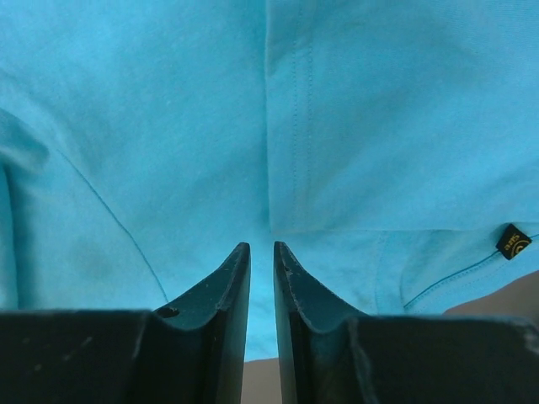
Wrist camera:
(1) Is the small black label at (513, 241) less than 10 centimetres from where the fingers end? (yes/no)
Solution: No.
